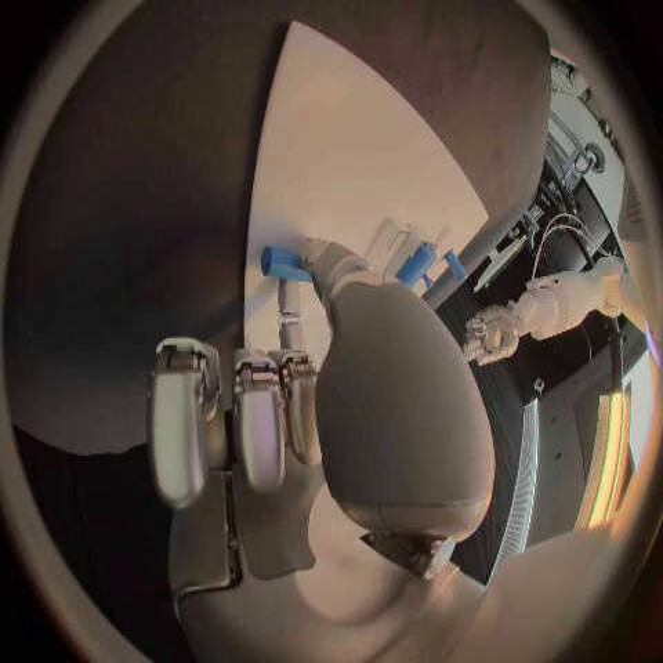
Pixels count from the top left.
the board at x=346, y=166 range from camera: 3.7in
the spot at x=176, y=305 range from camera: 4.0in
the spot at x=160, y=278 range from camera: 3.2in
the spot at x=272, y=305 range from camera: 6.1in
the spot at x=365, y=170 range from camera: 3.9in
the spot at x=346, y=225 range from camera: 5.1in
